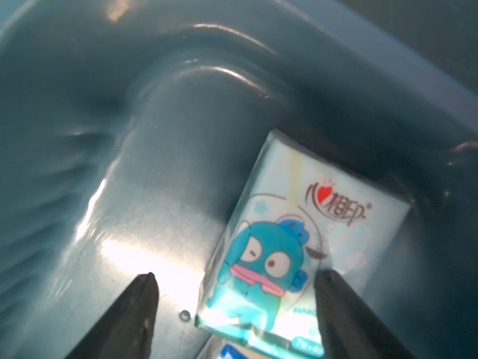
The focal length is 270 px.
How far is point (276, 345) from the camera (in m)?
0.089
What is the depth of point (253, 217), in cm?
8.3
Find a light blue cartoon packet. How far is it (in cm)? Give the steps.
Position in the image: (313, 219)
Opposite edges: (251, 348), (340, 169)
Apparent size = sqrt((340 - 251)^2 + (348 - 169)^2) = 200 px
Real size: about 6.4 cm
Depth = focal length * real size / apparent size = 270 * 6.4 / 200 = 8.6 cm
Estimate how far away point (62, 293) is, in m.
0.132
